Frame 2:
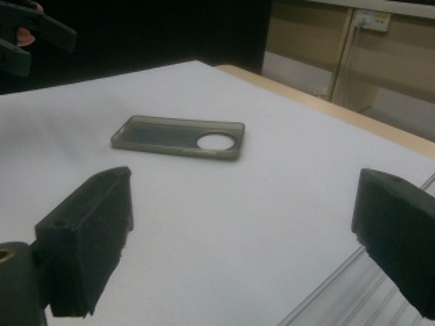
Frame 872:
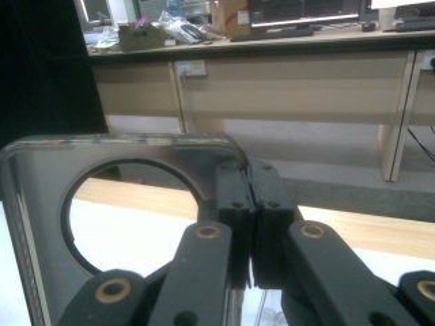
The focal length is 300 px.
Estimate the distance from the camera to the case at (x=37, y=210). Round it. Around 0.13m.
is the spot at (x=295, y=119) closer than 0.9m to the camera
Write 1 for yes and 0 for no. 0
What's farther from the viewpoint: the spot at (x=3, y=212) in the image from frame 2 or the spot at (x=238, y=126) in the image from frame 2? The spot at (x=238, y=126) in the image from frame 2 is further.
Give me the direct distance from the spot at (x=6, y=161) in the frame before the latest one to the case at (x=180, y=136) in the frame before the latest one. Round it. Just about 0.21m.
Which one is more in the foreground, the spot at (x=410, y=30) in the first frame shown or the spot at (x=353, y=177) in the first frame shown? That would be the spot at (x=353, y=177) in the first frame shown.
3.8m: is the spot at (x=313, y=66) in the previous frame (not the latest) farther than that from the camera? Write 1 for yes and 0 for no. 0
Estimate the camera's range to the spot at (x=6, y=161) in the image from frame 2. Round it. Somewhere near 0.34m.
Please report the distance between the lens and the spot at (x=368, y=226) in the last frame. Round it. The spot at (x=368, y=226) in the last frame sits about 0.41m away.
